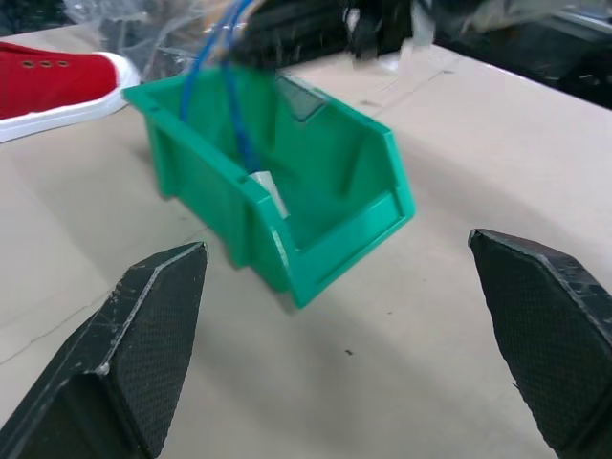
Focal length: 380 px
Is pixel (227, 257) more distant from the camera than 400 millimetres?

No.

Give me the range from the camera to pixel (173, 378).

Approx. 77 millimetres.

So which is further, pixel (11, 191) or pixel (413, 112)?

Pixel (413, 112).

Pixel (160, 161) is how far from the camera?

Approx. 270 millimetres.

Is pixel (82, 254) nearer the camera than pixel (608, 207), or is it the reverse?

Pixel (82, 254).

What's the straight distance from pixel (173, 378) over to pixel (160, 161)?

Approx. 224 millimetres.

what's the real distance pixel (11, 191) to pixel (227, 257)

Approx. 179 millimetres.

